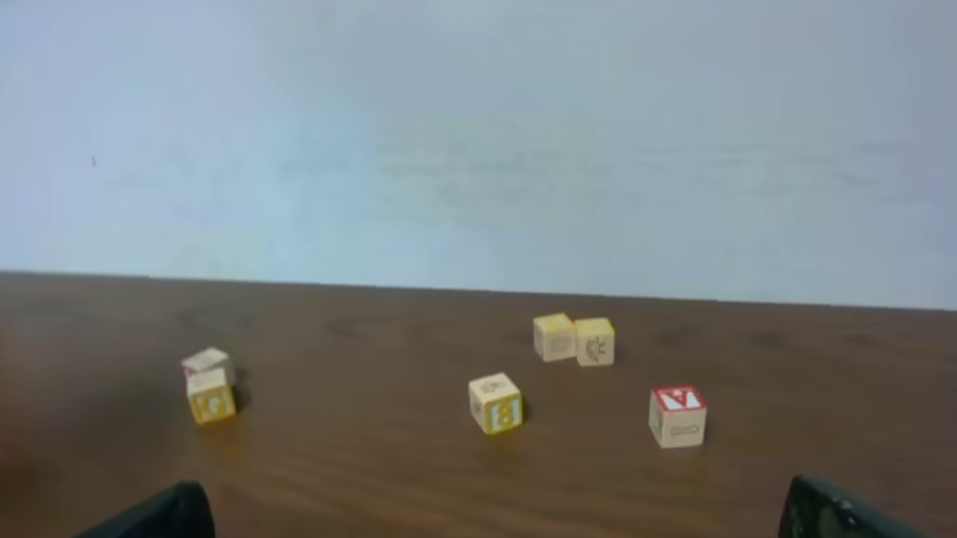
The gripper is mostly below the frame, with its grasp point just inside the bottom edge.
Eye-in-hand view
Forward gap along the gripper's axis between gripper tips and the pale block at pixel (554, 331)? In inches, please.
14.6 in.
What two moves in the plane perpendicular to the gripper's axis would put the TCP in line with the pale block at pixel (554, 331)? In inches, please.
Aligning the claw with the pale block at pixel (554, 331) in gripper coordinates takes 2.2 in to the right and 5.7 in down.
